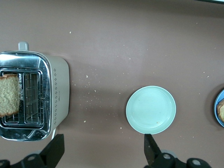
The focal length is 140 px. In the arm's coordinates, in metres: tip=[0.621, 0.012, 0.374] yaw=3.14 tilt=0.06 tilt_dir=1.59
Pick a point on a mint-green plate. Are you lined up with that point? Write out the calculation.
Mint-green plate: pixel (150, 110)
Where the gripper would land: (110, 86)
Gap right in the image ≈ 0.161 m
Gap up in the image ≈ -0.100 m
Image right, in the arm's axes = (cos(yaw), sin(yaw)) = (cos(3.14), sin(3.14)) = (-1.000, 0.002)
Image up, in the arm's axes = (-sin(yaw), cos(yaw)) = (-0.002, -1.000)
Move = gap right × image right + gap up × image up = 0.161 × (-1.000, 0.002) + (-0.100) × (-0.002, -1.000) = (-0.161, 0.100) m
New position = tip + move = (0.621, 0.012) + (-0.161, 0.100) = (0.460, 0.112) m
Length of the move = √((-0.161)² + 0.100²) = 0.190 m
Lined up (within 0.02 m)? 0.190 ≥ 0.02, so no
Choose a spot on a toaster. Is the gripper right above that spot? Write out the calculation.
Toaster: pixel (33, 95)
Where the gripper would land: (110, 86)
Gap right in the image ≈ -0.214 m
Gap up in the image ≈ 0.008 m, after correcting for the viewing angle (in raw pixels, the point is below the landing spot)
Image right, in the arm's axes = (cos(yaw), sin(yaw)) = (cos(3.14), sin(3.14)) = (-1.000, 0.002)
Image up, in the arm's axes = (-sin(yaw), cos(yaw)) = (-0.002, -1.000)
Move = gap right × image right + gap up × image up = -0.214 × (-1.000, 0.002) + 0.008 × (-0.002, -1.000) = (0.214, -0.008) m
New position = tip + move = (0.621, 0.012) + (0.214, -0.008) = (0.835, 0.004) m
Length of the move = √(0.214² + (-0.008)²) = 0.214 m
Lined up (within 0.02 m)? 0.214 ≥ 0.02, so no
